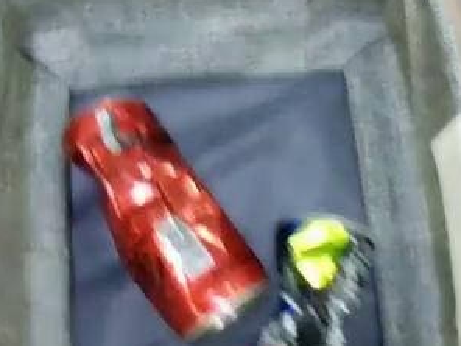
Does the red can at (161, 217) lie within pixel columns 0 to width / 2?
yes

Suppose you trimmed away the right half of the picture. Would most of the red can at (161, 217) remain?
yes

